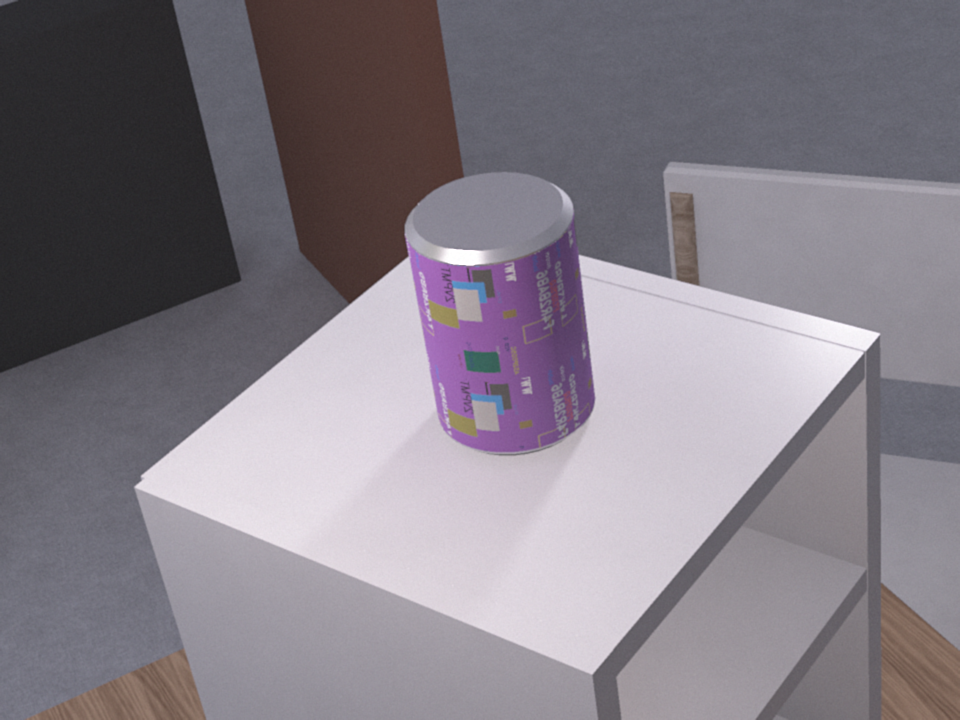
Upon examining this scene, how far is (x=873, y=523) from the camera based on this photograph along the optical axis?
3.002ft

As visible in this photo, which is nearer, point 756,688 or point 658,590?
point 658,590

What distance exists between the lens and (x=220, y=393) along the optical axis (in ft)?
10.88

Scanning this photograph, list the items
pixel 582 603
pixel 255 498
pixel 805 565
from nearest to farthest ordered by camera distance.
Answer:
pixel 582 603
pixel 255 498
pixel 805 565

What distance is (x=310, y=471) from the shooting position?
0.83m

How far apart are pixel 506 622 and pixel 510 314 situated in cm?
13.2

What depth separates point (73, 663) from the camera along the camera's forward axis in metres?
2.77

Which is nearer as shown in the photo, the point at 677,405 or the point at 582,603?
the point at 582,603

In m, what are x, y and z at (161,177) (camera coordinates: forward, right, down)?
(3.433, -0.608, -0.348)

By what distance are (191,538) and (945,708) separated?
0.78 metres

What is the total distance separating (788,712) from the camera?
3.369 feet

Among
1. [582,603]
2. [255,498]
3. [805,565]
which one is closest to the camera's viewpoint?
[582,603]

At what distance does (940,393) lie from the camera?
9.969 feet

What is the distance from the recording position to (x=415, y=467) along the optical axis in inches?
32.27

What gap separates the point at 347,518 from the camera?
796 millimetres

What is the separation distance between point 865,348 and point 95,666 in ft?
6.95

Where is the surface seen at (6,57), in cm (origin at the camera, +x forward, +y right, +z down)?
(317.9, -83.7, -53.5)

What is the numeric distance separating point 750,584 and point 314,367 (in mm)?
250

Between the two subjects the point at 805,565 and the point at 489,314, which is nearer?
the point at 489,314

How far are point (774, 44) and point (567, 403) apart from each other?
351.6 centimetres

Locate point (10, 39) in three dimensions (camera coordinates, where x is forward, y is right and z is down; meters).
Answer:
(3.171, -0.827, -0.565)

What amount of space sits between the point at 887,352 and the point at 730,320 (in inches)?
50.11

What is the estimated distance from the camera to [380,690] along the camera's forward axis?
80.2 cm
